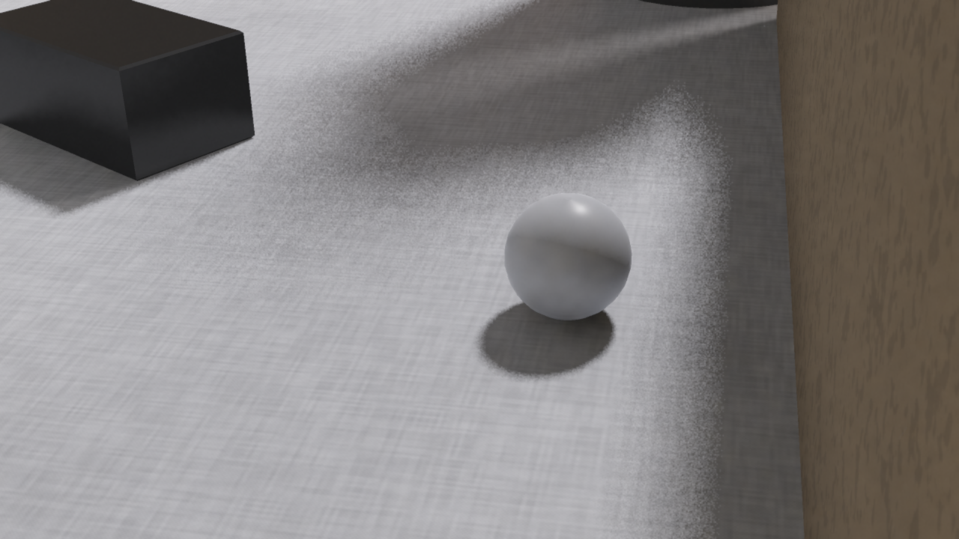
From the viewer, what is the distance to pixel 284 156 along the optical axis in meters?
0.334

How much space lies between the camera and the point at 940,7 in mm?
107

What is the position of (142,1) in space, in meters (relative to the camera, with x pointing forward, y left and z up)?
(0.470, 0.125, 0.100)

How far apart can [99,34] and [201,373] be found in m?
0.131

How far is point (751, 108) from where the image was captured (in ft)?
1.177

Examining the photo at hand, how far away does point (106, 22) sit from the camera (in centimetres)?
34.1

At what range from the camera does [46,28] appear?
1.107 ft

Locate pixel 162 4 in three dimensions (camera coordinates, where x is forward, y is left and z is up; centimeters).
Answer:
(46.6, 11.7, 9.8)

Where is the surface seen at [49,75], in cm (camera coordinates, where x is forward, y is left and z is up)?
(33.0, 11.2, 5.1)

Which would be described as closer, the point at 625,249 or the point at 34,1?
the point at 625,249

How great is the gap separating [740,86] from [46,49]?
0.195 m

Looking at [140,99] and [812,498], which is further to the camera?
[140,99]

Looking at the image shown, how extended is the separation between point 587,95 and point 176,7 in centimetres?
17.5

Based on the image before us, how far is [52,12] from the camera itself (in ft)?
1.150

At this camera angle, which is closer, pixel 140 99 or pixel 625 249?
pixel 625 249

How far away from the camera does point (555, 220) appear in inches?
9.52

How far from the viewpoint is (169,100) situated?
0.321 m

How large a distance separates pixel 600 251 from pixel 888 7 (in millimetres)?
106

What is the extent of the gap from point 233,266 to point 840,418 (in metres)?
0.157

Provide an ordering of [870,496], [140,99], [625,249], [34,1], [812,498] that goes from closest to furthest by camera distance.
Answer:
[870,496] → [812,498] → [625,249] → [140,99] → [34,1]

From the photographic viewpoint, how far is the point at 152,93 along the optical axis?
0.316 metres

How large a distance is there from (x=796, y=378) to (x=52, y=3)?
0.784ft

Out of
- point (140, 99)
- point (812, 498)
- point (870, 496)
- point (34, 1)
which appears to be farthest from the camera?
point (34, 1)
